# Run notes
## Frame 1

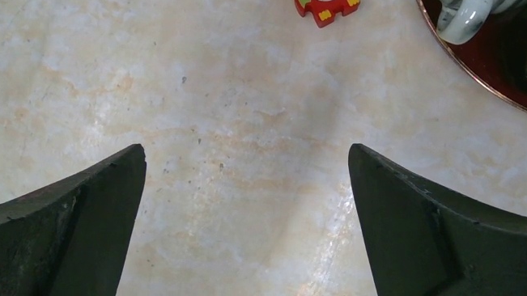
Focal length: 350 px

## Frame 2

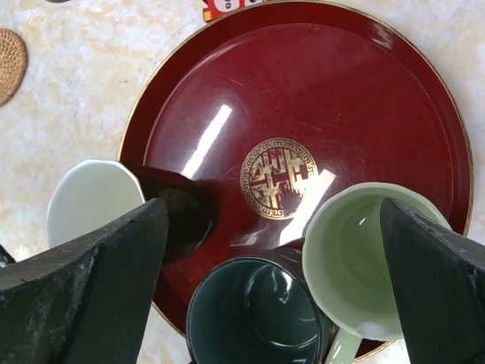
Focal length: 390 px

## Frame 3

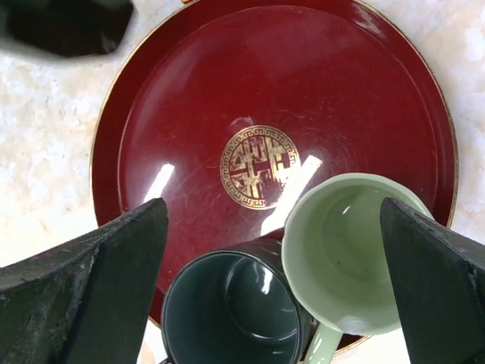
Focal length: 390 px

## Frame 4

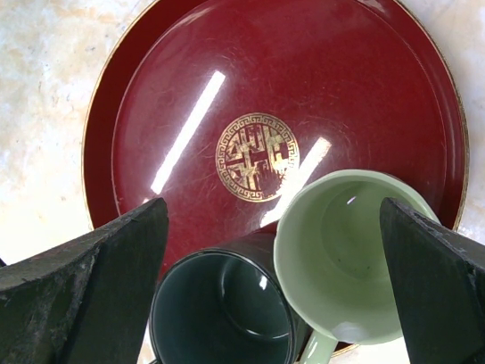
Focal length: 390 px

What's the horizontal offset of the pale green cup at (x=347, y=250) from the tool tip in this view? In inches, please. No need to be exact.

From here, 2 inches right.

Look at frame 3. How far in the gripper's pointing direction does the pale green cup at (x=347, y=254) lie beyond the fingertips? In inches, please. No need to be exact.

About 2 inches along the axis.

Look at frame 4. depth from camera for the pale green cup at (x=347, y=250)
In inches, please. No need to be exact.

11 inches.

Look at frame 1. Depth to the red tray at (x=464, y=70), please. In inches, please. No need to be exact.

I'd estimate 10 inches.

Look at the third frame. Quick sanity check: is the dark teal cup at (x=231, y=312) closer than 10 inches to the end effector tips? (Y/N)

Y.

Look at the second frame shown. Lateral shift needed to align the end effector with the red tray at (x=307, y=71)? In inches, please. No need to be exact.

My estimate is 1 inch right.

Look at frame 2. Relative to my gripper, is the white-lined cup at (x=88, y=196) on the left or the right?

That's left.

